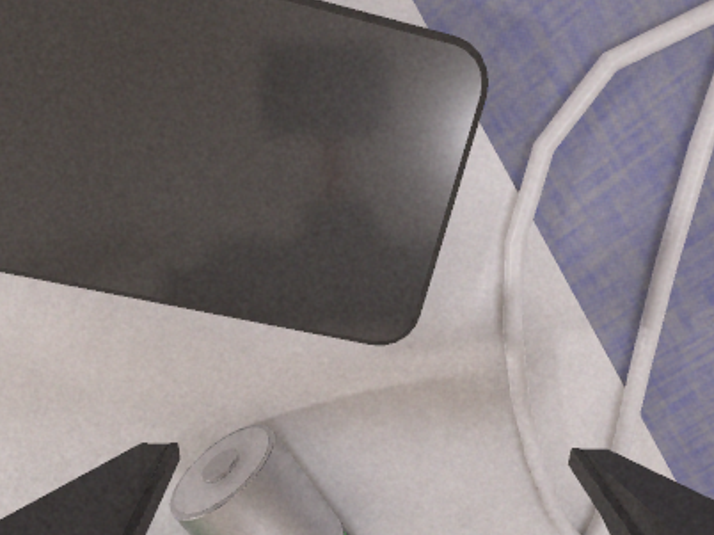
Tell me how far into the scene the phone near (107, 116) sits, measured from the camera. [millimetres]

117 millimeters

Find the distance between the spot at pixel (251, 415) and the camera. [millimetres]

151 millimeters

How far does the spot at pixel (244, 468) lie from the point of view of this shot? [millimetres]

130 millimeters

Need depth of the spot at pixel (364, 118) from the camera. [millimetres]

121 millimeters

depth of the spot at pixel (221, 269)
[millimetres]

129 millimeters

